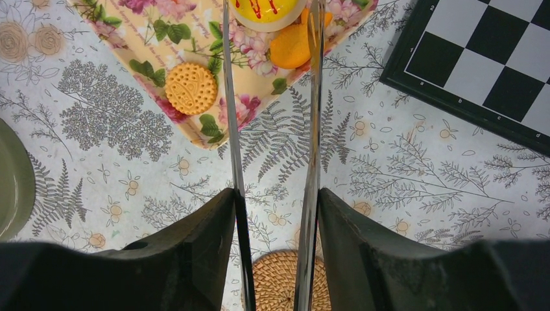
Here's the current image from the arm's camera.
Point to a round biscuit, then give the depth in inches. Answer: column 190, row 87, 10.1 inches
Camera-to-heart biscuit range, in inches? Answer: I can't find the heart biscuit in this picture.
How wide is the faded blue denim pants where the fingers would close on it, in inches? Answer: I'd need a view that shows the faded blue denim pants, and this one doesn't.
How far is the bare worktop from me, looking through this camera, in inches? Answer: No bare worktop in view, so I can't say.
